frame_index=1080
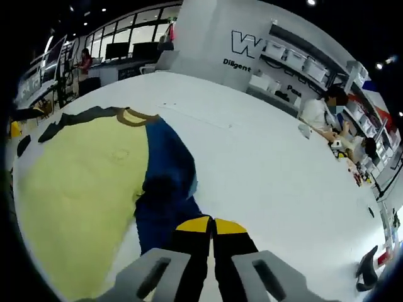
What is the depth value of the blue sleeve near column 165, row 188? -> ~17.9 cm.
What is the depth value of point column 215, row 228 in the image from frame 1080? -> ~8.8 cm.
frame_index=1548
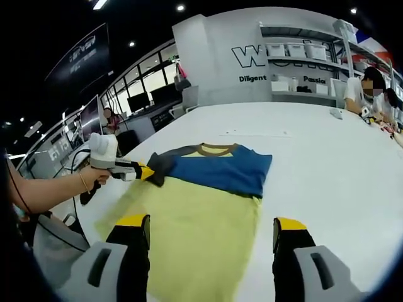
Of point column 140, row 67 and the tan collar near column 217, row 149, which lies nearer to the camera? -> The tan collar near column 217, row 149.
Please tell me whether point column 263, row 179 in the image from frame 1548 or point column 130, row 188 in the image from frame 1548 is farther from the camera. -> Point column 130, row 188 in the image from frame 1548.
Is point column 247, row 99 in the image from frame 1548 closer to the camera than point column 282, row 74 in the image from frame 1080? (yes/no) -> Yes.
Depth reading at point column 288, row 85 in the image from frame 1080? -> ~187.9 cm.
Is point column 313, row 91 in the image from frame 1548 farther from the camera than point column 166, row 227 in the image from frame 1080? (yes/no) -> Yes.
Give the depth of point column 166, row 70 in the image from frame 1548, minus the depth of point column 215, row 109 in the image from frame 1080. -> 255.0 cm.
